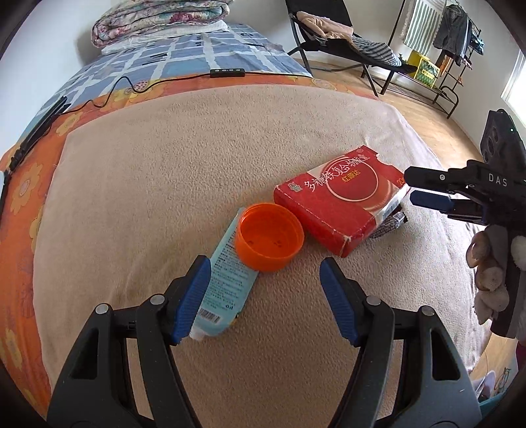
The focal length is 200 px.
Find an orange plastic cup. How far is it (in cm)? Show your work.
Location: (269, 233)
Edge pixels: (258, 270), (279, 205)
Size in the image = sqrt((279 - 258)^2 + (270 - 205)^2) = 68 px
Real size ≈ 5.0 cm
Depth = focal length * real size / size in the image = 200 * 5.0 / 68 = 14.7 cm
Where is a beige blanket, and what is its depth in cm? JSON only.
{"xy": [150, 183], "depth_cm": 17.0}
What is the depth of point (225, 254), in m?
0.14
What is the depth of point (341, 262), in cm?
15.6
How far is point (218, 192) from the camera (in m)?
0.18
